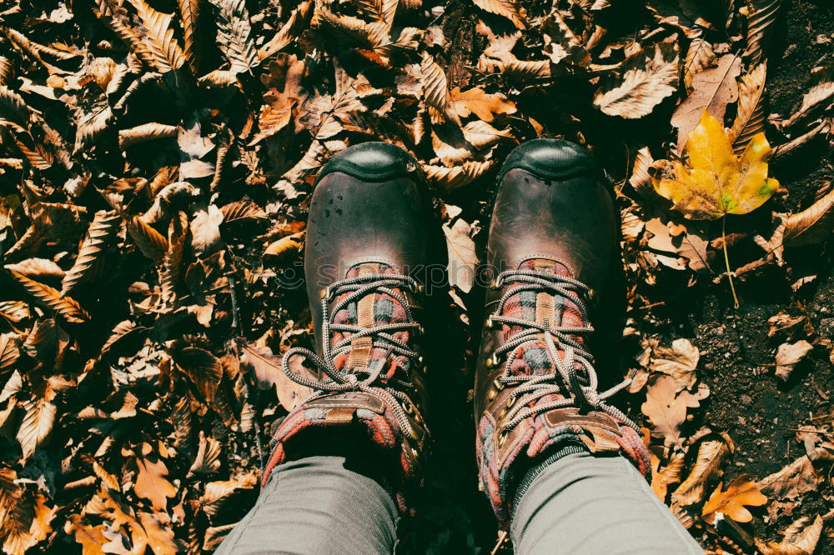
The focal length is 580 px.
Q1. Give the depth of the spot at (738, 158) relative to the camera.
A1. 44.9 centimetres

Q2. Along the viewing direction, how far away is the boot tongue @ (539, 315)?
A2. 46.4 centimetres

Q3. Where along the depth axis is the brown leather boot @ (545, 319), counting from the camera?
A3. 46.2 centimetres

